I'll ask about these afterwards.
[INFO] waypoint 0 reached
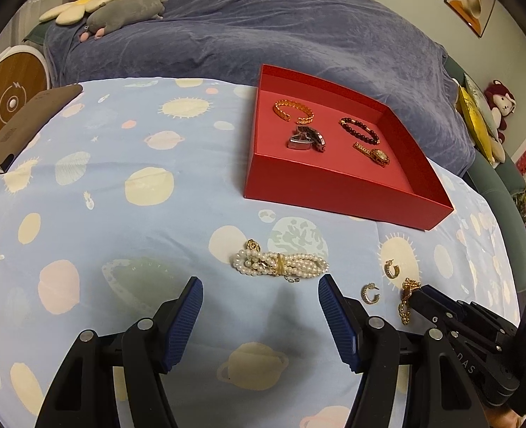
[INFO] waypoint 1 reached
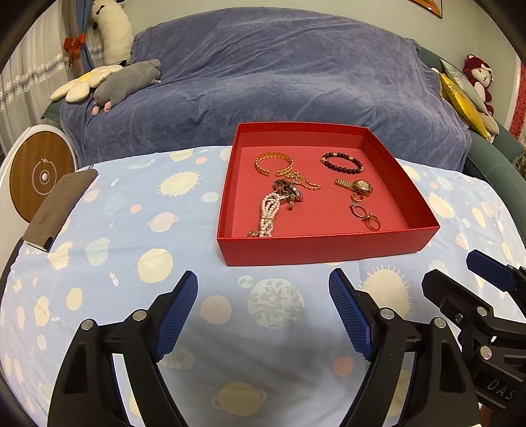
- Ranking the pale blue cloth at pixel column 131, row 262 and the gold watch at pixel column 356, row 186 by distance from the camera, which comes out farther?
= gold watch
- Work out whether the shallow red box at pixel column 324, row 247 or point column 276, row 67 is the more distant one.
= point column 276, row 67
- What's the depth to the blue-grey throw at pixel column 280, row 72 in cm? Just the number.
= 80.4
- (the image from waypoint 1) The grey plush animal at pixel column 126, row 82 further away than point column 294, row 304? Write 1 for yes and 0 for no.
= 1
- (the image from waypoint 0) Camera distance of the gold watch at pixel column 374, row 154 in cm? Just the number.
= 26.7
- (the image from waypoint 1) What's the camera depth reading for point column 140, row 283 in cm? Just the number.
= 18.4
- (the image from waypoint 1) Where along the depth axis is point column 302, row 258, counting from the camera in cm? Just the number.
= 19.3
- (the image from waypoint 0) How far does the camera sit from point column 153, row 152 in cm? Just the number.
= 18.9
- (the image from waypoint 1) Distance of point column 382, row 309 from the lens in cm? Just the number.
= 7.2
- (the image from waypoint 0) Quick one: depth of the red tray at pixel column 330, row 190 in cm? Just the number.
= 17.4
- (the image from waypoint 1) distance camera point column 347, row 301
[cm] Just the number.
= 8.7
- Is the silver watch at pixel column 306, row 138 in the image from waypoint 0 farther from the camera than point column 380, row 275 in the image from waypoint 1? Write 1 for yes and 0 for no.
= 1
